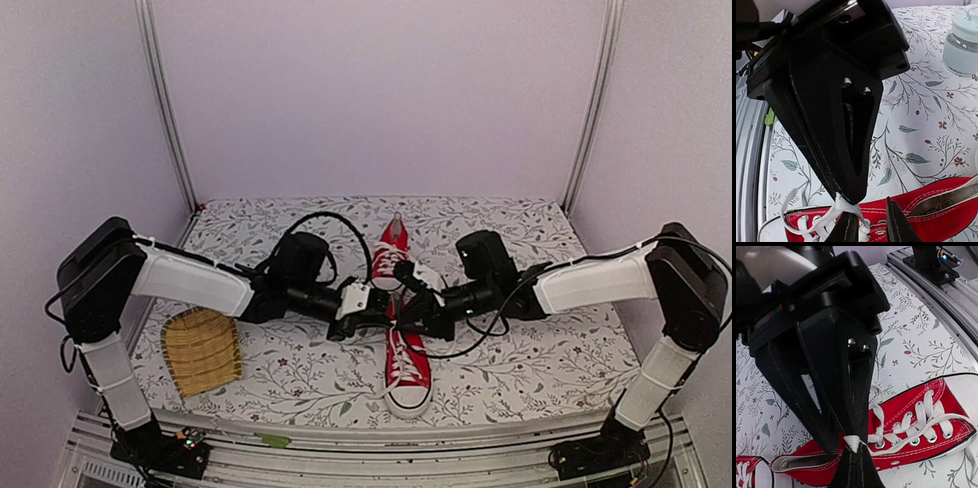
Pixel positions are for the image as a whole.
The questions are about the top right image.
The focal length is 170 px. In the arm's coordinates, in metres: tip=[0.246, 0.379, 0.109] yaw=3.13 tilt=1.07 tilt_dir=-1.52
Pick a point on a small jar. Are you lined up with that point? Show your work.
Small jar: pixel (964, 43)
Where the gripper would land, going straight down: (878, 213)
Gap right in the image ≈ 0.153 m
Gap up in the image ≈ 0.221 m
Image right, in the arm's axes = (cos(yaw), sin(yaw)) = (cos(3.13), sin(3.13)) = (-1.000, 0.012)
Image up, in the arm's axes = (-sin(yaw), cos(yaw)) = (-0.012, -1.000)
Move = gap right × image right + gap up × image up = 0.153 × (-1.000, 0.012) + 0.221 × (-0.012, -1.000) = (-0.156, -0.219) m
Goal = tip + move = (0.246, 0.379) + (-0.156, -0.219) = (0.090, 0.160) m
Distance to move = √((-0.156)² + (-0.219)²) = 0.269 m
Lined up (within 0.02 m)? 0.269 ≥ 0.02, so no
